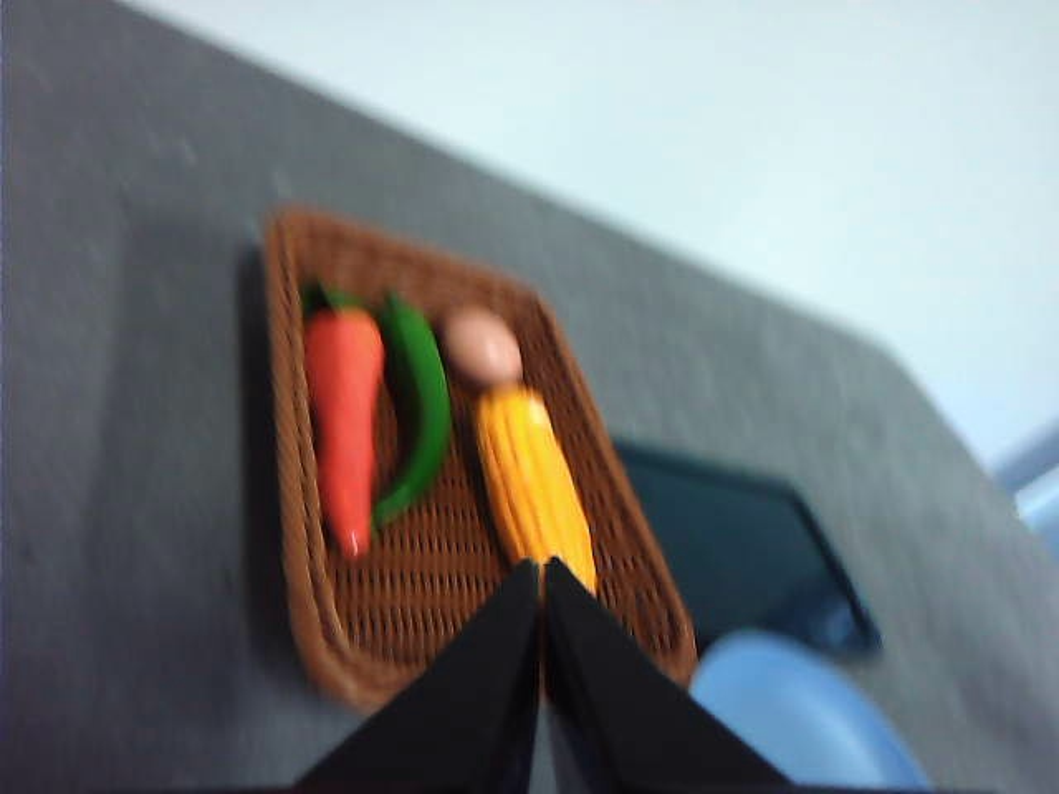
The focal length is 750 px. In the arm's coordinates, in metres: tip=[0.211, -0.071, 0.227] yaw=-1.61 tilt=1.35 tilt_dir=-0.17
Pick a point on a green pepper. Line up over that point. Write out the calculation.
Green pepper: pixel (417, 406)
Spot straight below the gripper: below the image
Gap right in the image ≈ 0.015 m
Gap up in the image ≈ 0.253 m
Image right, in the arm's axes = (cos(yaw), sin(yaw)) = (cos(-1.61), sin(-1.61)) = (-0.039, -0.999)
Image up, in the arm's axes = (-sin(yaw), cos(yaw)) = (0.999, -0.039)
Move = gap right × image right + gap up × image up = 0.015 × (-0.039, -0.999) + 0.253 × (0.999, -0.039) = (0.252, -0.025) m
Target = tip + move = (0.211, -0.071) + (0.252, -0.025) = (0.463, -0.096) m
Length of the move = √(0.252² + (-0.025)²) = 0.253 m
Already lined up (within 0.02 m)? 0.253 ≥ 0.02, so no
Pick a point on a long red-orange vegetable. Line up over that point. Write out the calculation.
Long red-orange vegetable: pixel (343, 422)
Spot straight below the gripper: below the image
Gap right in the image ≈ -0.020 m
Gap up in the image ≈ 0.207 m
Image right, in the arm's axes = (cos(yaw), sin(yaw)) = (cos(-1.61), sin(-1.61)) = (-0.039, -0.999)
Image up, in the arm's axes = (-sin(yaw), cos(yaw)) = (0.999, -0.039)
Move = gap right × image right + gap up × image up = -0.020 × (-0.039, -0.999) + 0.207 × (0.999, -0.039) = (0.208, 0.012) m
Target = tip + move = (0.211, -0.071) + (0.208, 0.012) = (0.419, -0.059) m
Length of the move = √(0.208² + 0.012²) = 0.208 m
Already lined up (within 0.02 m)? 0.208 ≥ 0.02, so no
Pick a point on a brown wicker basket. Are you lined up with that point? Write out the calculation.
Brown wicker basket: pixel (333, 636)
Spot straight below the gripper: below the image
Gap right in the image ≈ 0.000 m
Gap up in the image ≈ 0.082 m
Image right, in the arm's axes = (cos(yaw), sin(yaw)) = (cos(-1.61), sin(-1.61)) = (-0.039, -0.999)
Image up, in the arm's axes = (-sin(yaw), cos(yaw)) = (0.999, -0.039)
Move = gap right × image right + gap up × image up = 0.000 × (-0.039, -0.999) + 0.082 × (0.999, -0.039) = (0.082, -0.003) m
Target = tip + move = (0.211, -0.071) + (0.082, -0.003) = (0.293, -0.074) m
Length of the move = √(0.082² + (-0.003)²) = 0.082 m
Lined up (within 0.02 m)? 0.082 ≥ 0.02, so no
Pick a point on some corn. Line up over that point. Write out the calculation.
Corn: pixel (533, 473)
Spot straight below the gripper: below the image
Gap right in the image ≈ 0.081 m
Gap up in the image ≈ 0.218 m
Image right, in the arm's axes = (cos(yaw), sin(yaw)) = (cos(-1.61), sin(-1.61)) = (-0.039, -0.999)
Image up, in the arm's axes = (-sin(yaw), cos(yaw)) = (0.999, -0.039)
Move = gap right × image right + gap up × image up = 0.081 × (-0.039, -0.999) + 0.218 × (0.999, -0.039) = (0.215, -0.089) m
Target = tip + move = (0.211, -0.071) + (0.215, -0.089) = (0.426, -0.160) m
Length of the move = √(0.215² + (-0.089)²) = 0.233 m
Already lined up (within 0.02 m)? 0.233 ≥ 0.02, so no
